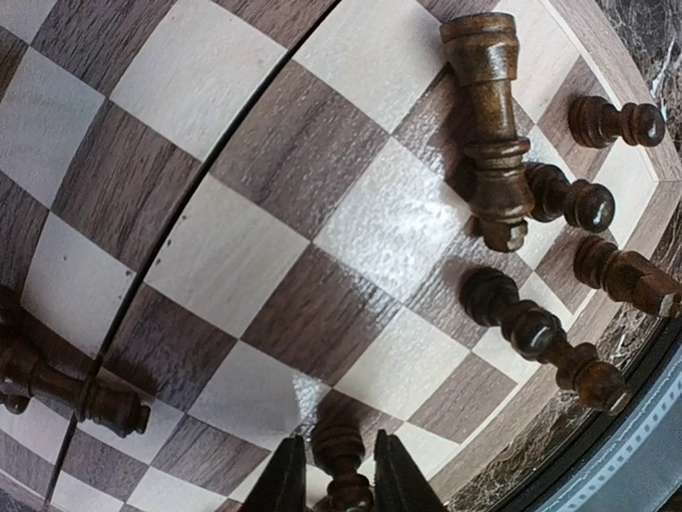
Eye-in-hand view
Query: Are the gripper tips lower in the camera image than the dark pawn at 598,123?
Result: Yes.
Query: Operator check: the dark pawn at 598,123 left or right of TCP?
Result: Should be right.
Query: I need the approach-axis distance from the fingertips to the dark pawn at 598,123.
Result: It's 2.2 centimetres.
